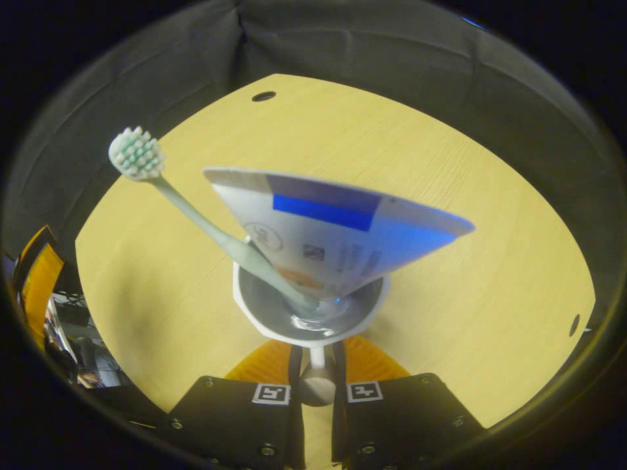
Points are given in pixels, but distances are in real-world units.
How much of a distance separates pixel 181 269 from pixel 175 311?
0.233ft

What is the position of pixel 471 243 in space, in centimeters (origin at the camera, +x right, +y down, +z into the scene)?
(20.9, 1.1, 22.0)

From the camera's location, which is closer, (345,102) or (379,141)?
(379,141)

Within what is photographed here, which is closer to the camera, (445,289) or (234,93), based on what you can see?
(445,289)

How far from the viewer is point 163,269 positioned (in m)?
0.258

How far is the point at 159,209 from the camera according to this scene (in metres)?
0.312

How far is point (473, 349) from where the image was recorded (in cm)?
16.4

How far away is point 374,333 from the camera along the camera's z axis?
19.9 centimetres

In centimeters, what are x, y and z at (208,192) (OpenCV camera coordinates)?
(-16.9, -7.9, 30.2)

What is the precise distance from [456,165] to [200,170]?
449mm

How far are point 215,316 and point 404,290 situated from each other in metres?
0.230

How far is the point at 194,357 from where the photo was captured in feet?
0.654

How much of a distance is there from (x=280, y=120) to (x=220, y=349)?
0.446m

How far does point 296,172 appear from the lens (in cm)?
29.0

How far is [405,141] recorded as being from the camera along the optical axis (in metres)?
0.296

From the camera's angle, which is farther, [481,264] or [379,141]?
[379,141]

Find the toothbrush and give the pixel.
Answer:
(184, 209)

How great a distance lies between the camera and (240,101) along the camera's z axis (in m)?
0.428

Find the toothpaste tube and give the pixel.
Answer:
[334, 235]
